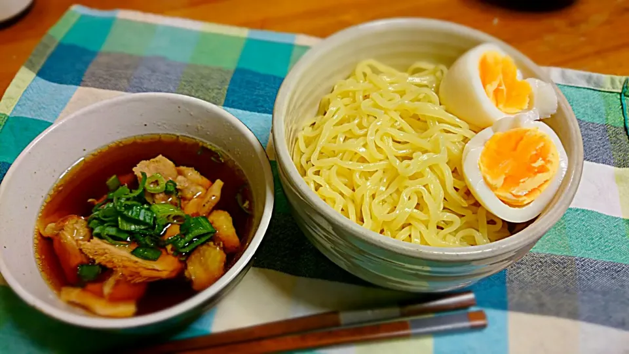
Straight-line distance, the halved boiled egg at (x=493, y=88) to the surface at (x=103, y=81): 24 cm.
The camera sees the bowl of noodles at (x=424, y=152) at a depth of 37 cm.
The real-world distance between the surface at (x=155, y=195) and the steamed chicken piece at (x=131, y=262) is approximately 4 cm.
Seen from the camera, the surface at (x=155, y=195) lies at a depth of 37 cm.
When the surface at (x=103, y=81) and the steamed chicken piece at (x=131, y=262) are compared by distance to the camera, the closer is the steamed chicken piece at (x=131, y=262).
Of the surface at (x=126, y=14) and the halved boiled egg at (x=493, y=88), the camera is closer to the halved boiled egg at (x=493, y=88).
Looking through the camera, the surface at (x=4, y=53) is about 47 cm away.
